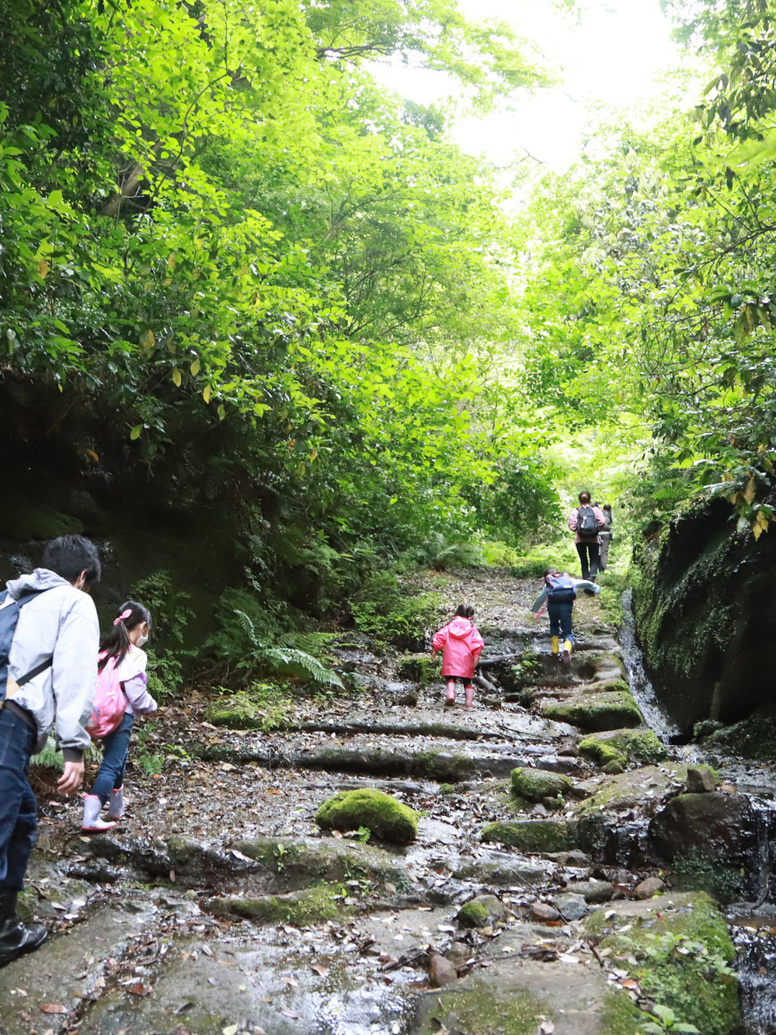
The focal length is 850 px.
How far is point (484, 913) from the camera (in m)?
5.418
